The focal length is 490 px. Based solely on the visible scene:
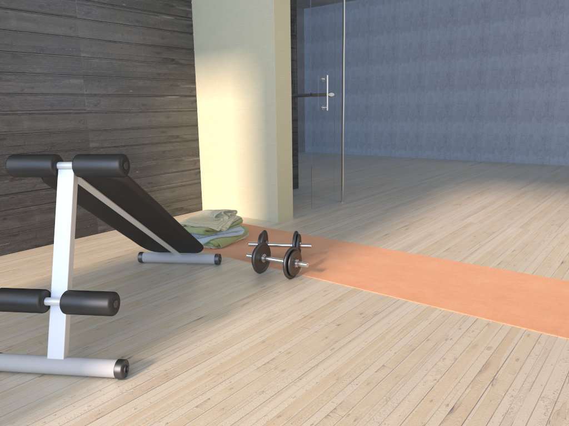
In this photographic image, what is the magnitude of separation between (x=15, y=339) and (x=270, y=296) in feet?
3.62

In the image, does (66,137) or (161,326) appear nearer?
(161,326)

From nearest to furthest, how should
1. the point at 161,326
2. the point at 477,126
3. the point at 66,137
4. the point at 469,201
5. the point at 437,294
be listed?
the point at 161,326 → the point at 437,294 → the point at 66,137 → the point at 469,201 → the point at 477,126

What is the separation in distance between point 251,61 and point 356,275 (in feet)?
6.57

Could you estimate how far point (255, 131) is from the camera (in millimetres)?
3911

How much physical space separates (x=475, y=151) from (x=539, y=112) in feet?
3.55

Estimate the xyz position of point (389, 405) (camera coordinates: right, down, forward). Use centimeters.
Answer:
(32, 59, 150)

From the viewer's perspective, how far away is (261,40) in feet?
12.2

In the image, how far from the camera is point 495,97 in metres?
7.67

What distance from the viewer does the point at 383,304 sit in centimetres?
228

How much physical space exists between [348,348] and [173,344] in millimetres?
681

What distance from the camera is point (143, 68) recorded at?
381 centimetres

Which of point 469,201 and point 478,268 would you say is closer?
point 478,268

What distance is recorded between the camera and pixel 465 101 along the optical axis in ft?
26.2

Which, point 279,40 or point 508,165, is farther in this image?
point 508,165

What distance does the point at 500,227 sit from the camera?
12.0 feet

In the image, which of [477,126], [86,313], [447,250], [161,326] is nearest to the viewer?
[86,313]

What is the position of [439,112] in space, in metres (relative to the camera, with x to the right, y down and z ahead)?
(2.60, -1.68, 8.26)

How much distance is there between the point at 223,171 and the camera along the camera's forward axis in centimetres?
421

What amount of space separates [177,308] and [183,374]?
0.59 meters

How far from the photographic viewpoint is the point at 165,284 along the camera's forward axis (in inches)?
101

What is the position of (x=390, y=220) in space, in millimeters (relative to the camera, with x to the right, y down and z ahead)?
(851, 60, 3940)

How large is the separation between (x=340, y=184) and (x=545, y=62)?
179 inches
